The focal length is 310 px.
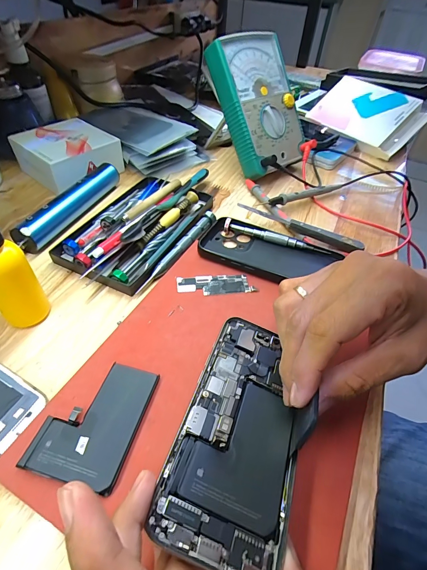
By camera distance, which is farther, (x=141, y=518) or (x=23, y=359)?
(x=23, y=359)

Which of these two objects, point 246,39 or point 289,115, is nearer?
point 246,39

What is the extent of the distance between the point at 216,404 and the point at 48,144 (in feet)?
1.238

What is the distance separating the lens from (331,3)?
1.593 meters

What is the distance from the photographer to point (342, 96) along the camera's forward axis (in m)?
0.558

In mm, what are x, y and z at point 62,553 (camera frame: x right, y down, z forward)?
(-80, 142, 165)

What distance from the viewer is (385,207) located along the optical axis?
0.423 m

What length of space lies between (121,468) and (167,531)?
2.09 inches

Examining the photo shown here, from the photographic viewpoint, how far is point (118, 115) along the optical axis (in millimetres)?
477

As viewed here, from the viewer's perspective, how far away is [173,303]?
275 mm

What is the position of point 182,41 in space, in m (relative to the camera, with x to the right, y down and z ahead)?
(-0.075, -0.583, 0.743)

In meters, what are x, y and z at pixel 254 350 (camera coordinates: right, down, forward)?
(0.030, 0.047, 0.227)

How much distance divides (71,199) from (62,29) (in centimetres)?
44.2

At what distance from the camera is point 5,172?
42.3 centimetres

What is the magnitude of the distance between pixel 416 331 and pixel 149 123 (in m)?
0.441

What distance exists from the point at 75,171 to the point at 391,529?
51.1cm

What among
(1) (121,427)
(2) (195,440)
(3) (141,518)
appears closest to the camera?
(3) (141,518)

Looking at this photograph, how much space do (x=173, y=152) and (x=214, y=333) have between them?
281 mm

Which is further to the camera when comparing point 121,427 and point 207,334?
point 207,334

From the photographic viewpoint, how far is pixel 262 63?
41.0 cm

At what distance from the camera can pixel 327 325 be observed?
161 millimetres

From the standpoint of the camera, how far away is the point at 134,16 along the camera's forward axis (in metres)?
0.605

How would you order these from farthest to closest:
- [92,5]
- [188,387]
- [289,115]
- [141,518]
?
[92,5]
[289,115]
[188,387]
[141,518]
